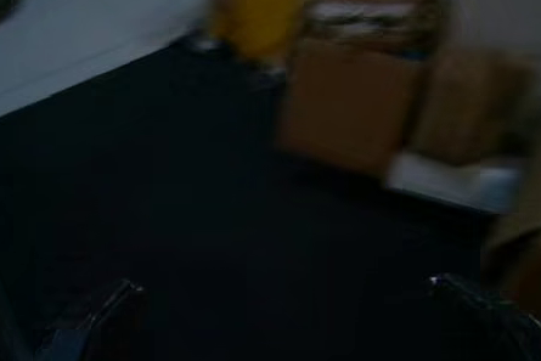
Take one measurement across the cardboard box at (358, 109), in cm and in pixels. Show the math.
Real size ≈ 24.4 cm
Opposite edges: (287, 91), (405, 121)
Size in the image = √((405 - 287)² + (121 - 91)²) = 122 px
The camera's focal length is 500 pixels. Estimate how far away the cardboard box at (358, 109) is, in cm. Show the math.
Depth = focal length × real size / size in the image = 500 × 24.4 / 122 = 100.0 cm
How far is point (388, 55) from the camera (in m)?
0.943
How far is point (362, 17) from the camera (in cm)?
93.3
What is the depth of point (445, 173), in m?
0.972
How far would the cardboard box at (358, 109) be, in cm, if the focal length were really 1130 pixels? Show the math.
Depth = focal length × real size / size in the image = 1130 × 24.4 / 122 = 226.0 cm
